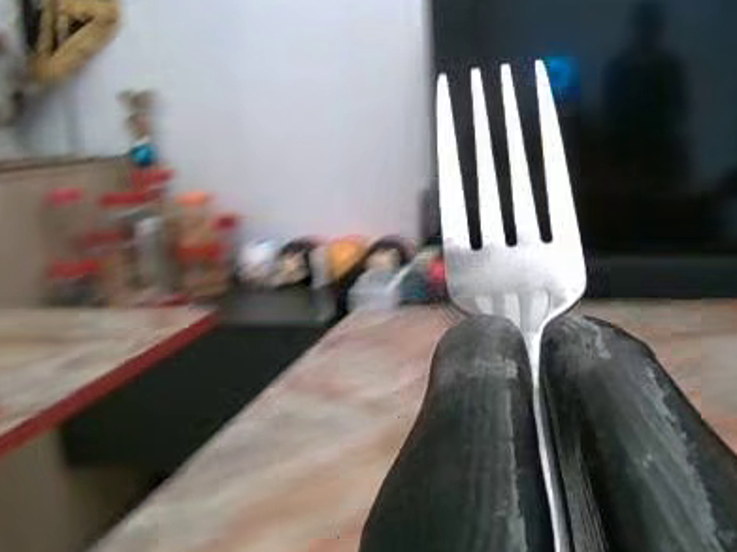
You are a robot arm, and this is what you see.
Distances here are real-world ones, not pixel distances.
The direct distance between the point at x=255, y=454 and the point at x=457, y=419 works out to 20 inches.
In the real scene, the point at x=170, y=513 and the point at x=298, y=394 are separated by 8 inches, point to point.
The distance of the silver metal fork at pixel x=511, y=274 from the point at x=257, y=492 is about 17 inches.
The segment joining the point at x=498, y=289 and the point at x=411, y=317 has a length of 31 inches.
